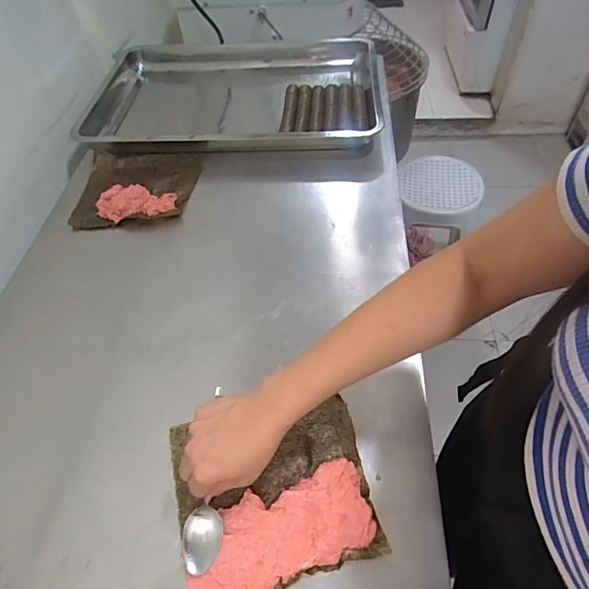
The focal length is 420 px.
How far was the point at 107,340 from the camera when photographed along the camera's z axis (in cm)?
56.3

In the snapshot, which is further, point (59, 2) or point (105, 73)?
point (105, 73)

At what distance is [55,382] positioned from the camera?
53.9 centimetres

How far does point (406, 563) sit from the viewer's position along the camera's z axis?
0.388 metres

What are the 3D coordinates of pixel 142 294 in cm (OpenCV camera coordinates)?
(-21.8, 0.0, 59.9)

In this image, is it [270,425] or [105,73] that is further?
[105,73]

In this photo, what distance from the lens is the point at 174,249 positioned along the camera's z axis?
65.5cm

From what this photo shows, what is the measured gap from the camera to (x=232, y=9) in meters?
1.110

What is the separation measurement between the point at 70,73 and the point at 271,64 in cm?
43.8

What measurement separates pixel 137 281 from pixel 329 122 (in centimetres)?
48.5

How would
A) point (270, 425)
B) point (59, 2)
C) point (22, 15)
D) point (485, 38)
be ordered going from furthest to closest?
point (485, 38) > point (59, 2) > point (22, 15) > point (270, 425)

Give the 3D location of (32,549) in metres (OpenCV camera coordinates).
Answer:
(-0.260, 0.253, 0.414)

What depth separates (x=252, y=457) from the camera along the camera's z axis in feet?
1.158

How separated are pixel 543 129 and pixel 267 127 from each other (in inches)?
63.86

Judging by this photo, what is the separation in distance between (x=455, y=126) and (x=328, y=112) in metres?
1.527

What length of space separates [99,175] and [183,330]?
1.260 ft

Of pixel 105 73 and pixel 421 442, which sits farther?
pixel 105 73

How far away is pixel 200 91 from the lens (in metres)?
1.059

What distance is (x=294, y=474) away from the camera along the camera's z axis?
44.2 cm

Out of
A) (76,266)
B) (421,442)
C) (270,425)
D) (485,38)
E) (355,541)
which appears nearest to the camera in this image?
(270,425)

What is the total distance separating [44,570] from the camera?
401 millimetres

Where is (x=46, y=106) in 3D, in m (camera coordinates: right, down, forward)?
(-0.473, -0.358, 0.796)

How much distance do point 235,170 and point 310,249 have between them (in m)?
0.255
